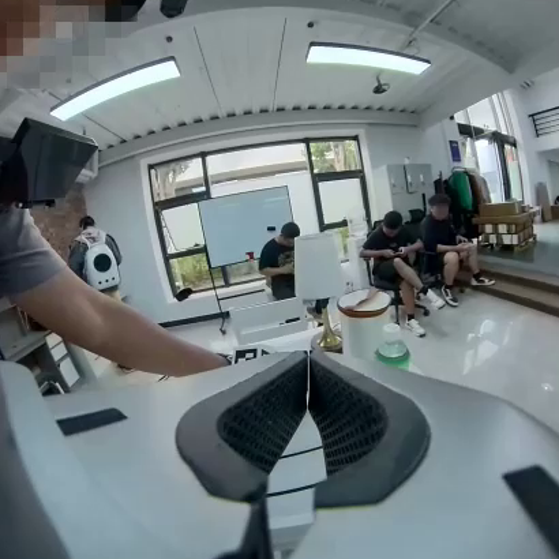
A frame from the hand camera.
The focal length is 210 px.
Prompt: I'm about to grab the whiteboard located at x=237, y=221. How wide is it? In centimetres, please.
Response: My estimate is 116.4 cm.

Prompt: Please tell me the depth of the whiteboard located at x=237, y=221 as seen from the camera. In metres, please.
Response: 2.588 m or so.

